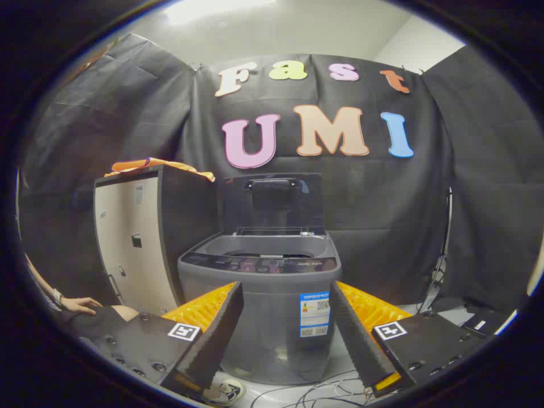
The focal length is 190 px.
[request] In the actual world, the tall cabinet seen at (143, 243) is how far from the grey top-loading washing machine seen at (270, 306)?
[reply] about 35.1 cm
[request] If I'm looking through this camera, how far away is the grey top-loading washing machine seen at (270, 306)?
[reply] about 31.1 cm
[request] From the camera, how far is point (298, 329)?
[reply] about 30.7 cm
